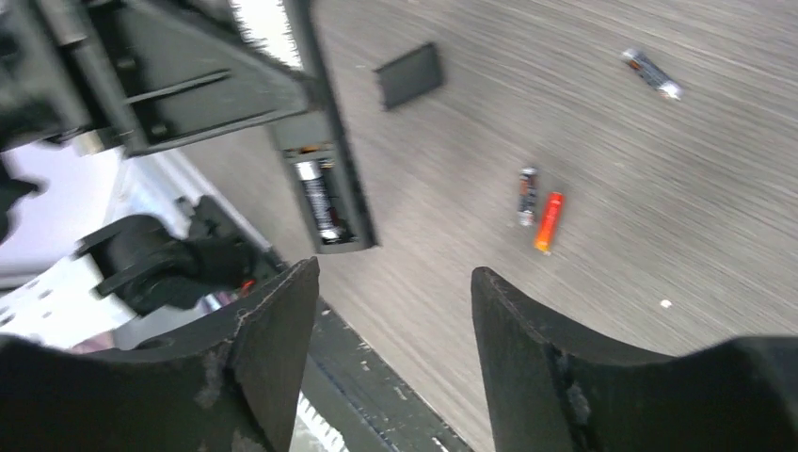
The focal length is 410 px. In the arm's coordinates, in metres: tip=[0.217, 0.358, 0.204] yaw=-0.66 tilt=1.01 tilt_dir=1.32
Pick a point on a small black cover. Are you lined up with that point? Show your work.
Small black cover: pixel (411, 75)
Spot straight below the gripper: (530, 252)
Gap right in the picture ≈ -0.097 m
Gap up in the picture ≈ 0.149 m
Picture right, in the arm's axes = (cos(yaw), sin(yaw)) = (cos(-0.66), sin(-0.66)) = (0.790, -0.613)
Picture up, in the arm's axes = (-sin(yaw), cos(yaw)) = (0.613, 0.790)
Move = gap right × picture right + gap up × picture up = -0.097 × (0.790, -0.613) + 0.149 × (0.613, 0.790) = (0.015, 0.177) m
Target = tip + move = (0.217, 0.358) + (0.015, 0.177) = (0.232, 0.535) m
Length of the move = √(0.015² + 0.177²) = 0.178 m
Lined up (within 0.02 m)? 0.178 ≥ 0.02, so no
